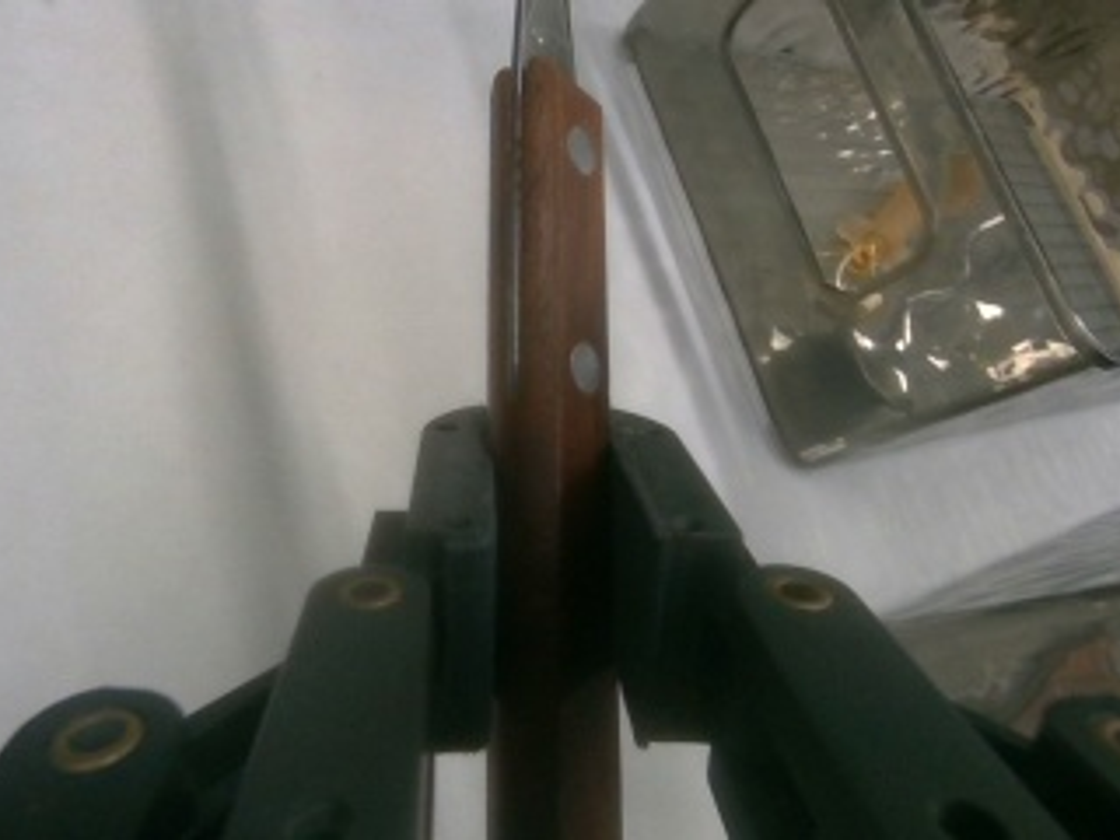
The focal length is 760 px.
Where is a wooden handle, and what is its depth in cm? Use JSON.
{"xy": [554, 747], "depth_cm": 7.0}
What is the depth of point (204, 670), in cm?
12.6
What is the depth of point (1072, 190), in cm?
34.9
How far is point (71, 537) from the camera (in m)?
0.124
